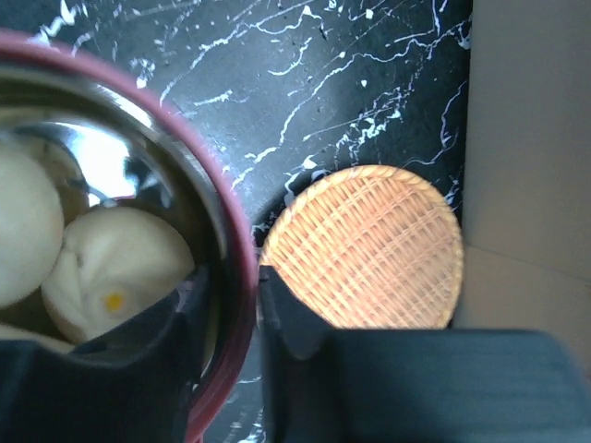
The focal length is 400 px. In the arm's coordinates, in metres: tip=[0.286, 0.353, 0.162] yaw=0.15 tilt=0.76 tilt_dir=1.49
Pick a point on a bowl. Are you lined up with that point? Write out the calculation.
Bowl: pixel (41, 97)
Going straight down, the gripper lands at: (231, 272)
Gap right in the image: about -0.062 m
Gap up in the image: about 0.061 m
Image right, in the arm's axes = (cos(yaw), sin(yaw)) = (cos(0.15), sin(0.15)) = (0.989, 0.149)
Image up, in the arm's axes = (-sin(yaw), cos(yaw)) = (-0.149, 0.989)
Move = gap right * image right + gap up * image up = -0.062 * (0.989, 0.149) + 0.061 * (-0.149, 0.989) = (-0.070, 0.051) m
Goal = tip + move = (0.286, 0.353) + (-0.070, 0.051) = (0.216, 0.404) m
Length of the move = sqrt((-0.070)^2 + 0.051^2) = 0.087 m
Lined up (within 0.02 m)? 0.087 >= 0.02, so no
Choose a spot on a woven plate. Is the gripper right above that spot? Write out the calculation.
Woven plate: pixel (365, 253)
Going straight down, the gripper lands at: (231, 272)
Gap right in the image: about 0.132 m
Gap up in the image: about -0.027 m (measured parallel to the ground, though from here the point appears above the landing spot)
Image right, in the arm's axes = (cos(yaw), sin(yaw)) = (cos(0.15), sin(0.15)) = (0.989, 0.149)
Image up, in the arm's axes = (-sin(yaw), cos(yaw)) = (-0.149, 0.989)
Move = gap right * image right + gap up * image up = 0.132 * (0.989, 0.149) + (-0.027) * (-0.149, 0.989) = (0.135, -0.007) m
Goal = tip + move = (0.286, 0.353) + (0.135, -0.007) = (0.421, 0.346) m
Length of the move = sqrt(0.135^2 + (-0.007)^2) = 0.135 m
Lined up (within 0.02 m)? 0.135 >= 0.02, so no
